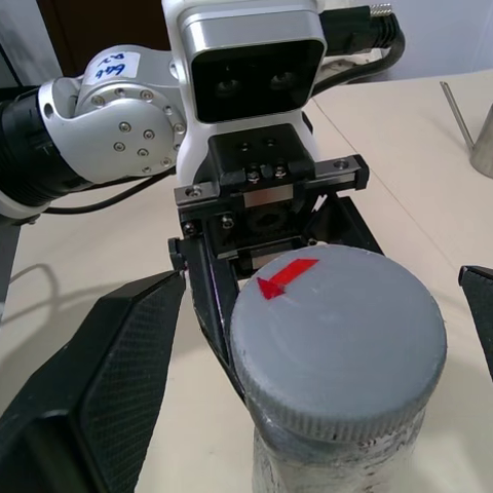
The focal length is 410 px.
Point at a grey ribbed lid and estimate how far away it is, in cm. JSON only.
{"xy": [338, 343], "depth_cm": 8.4}
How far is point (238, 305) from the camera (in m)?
0.09
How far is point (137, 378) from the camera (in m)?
0.07
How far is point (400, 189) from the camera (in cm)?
47.7
